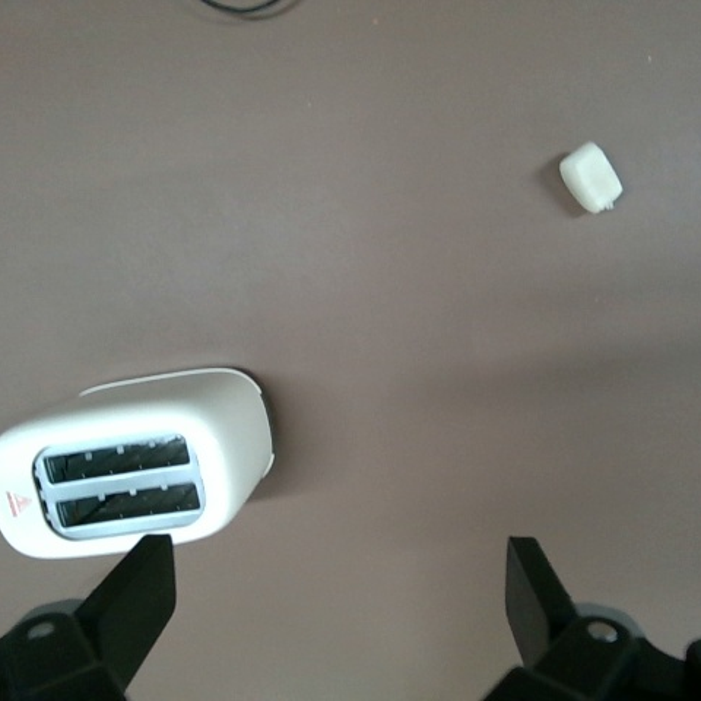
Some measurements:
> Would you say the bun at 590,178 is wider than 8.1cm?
No
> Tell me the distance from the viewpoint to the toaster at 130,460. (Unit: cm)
51.6cm
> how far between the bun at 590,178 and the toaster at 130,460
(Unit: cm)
51.7cm
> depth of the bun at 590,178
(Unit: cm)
55.9cm
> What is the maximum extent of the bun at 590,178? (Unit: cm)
6.9cm
